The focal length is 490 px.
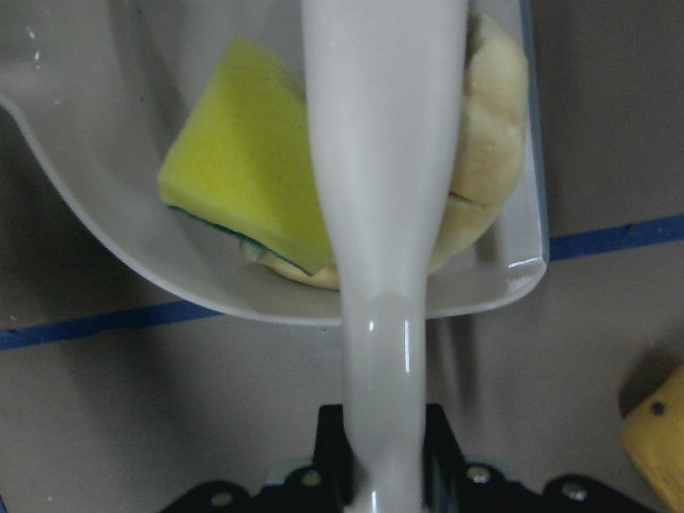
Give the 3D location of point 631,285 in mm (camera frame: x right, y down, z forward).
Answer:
(117, 14, 205)

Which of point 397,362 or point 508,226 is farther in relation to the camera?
point 508,226

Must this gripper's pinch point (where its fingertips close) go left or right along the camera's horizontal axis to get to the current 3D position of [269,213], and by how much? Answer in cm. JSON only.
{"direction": "left", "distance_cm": 3.4}

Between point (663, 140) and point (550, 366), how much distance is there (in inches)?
4.03

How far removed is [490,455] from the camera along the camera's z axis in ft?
0.756

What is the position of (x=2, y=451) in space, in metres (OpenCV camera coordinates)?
(-0.192, 0.110, 0.271)

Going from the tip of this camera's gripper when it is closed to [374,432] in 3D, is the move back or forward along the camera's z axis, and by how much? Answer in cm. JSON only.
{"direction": "back", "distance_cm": 3.2}

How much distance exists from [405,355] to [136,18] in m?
0.178

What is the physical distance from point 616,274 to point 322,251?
0.131 meters

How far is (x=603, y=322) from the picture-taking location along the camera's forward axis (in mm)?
210

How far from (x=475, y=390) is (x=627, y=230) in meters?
0.094

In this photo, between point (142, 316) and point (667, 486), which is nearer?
point (667, 486)

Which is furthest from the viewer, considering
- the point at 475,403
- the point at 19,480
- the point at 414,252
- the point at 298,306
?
the point at 19,480

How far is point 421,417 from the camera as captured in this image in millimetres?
130

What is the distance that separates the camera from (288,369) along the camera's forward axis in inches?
9.19

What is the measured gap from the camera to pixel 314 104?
0.393 feet

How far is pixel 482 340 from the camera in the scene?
8.60 inches

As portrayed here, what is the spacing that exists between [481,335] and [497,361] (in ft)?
0.047

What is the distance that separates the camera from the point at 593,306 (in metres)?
0.209

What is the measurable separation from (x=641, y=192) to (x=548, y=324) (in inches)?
2.55

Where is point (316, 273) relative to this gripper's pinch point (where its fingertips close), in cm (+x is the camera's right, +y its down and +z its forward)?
(-2.1, -5.4, 0.2)

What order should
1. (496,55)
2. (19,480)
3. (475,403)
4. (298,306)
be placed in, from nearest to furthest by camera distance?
(496,55)
(298,306)
(475,403)
(19,480)

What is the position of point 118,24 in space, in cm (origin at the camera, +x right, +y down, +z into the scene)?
(-9.4, -9.3, 20.0)

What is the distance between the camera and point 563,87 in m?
0.191

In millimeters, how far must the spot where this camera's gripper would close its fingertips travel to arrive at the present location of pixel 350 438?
33

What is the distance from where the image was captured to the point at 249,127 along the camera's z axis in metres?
0.148

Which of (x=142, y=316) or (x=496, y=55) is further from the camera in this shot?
(x=142, y=316)
